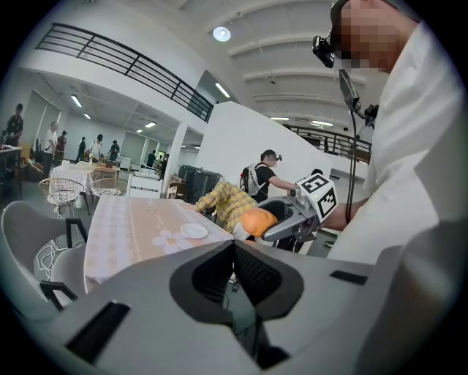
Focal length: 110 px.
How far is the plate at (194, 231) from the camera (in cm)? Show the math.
Actual span ≈ 14.9 cm
Edges: (180, 231), (207, 231)
Span in pixels = 207 - 180 = 27 px
Distance = focal length * actual span / span in pixels = 110 * 14.9 / 27 = 60.7 cm
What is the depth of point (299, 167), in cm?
213.0
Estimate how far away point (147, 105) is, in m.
2.01
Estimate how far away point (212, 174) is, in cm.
272.8
